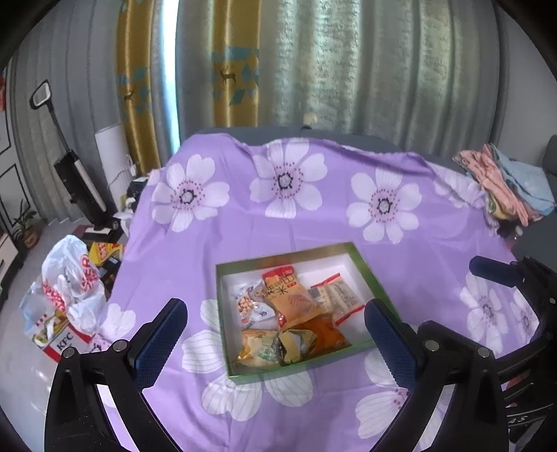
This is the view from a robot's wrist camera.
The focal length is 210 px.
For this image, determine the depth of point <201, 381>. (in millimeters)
Around 263 mm
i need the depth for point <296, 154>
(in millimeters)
Around 553 mm
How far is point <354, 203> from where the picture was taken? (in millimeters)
Around 579 mm
